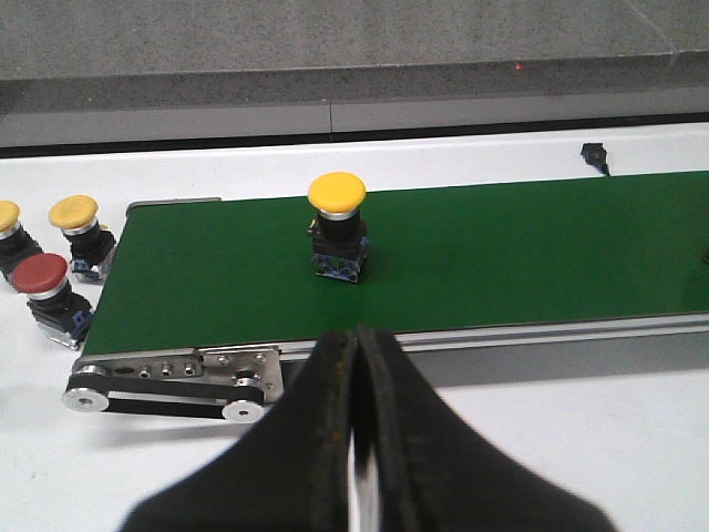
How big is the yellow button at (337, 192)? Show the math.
Real size ≈ 3.6 cm
Edge pixels: (309, 192), (365, 192)
Size in the image = 365 − 309 = 56 px
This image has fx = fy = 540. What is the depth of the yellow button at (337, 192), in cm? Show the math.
Distance = focal length × real size ÷ size in the image = 540 × 3.6 ÷ 56 = 34.7 cm
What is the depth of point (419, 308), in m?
0.377
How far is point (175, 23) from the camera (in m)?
0.658
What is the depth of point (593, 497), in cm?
35.3
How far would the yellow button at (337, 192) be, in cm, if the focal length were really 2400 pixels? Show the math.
Distance = focal length × real size ÷ size in the image = 2400 × 3.6 ÷ 56 = 154.3 cm
